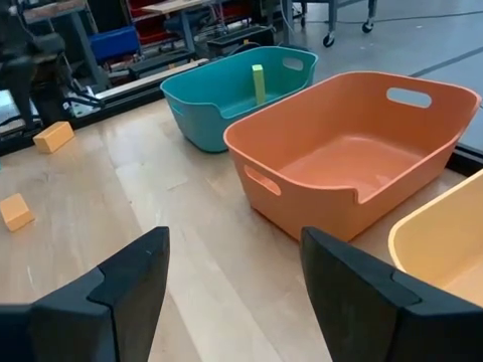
lateral move to align with the green block at 259,82:
7.2 cm to the right
the green block at 259,82 depth along approach from the gripper tips:
42.6 cm
gripper-frame up/down to the green block at 259,82:
2.4 cm up
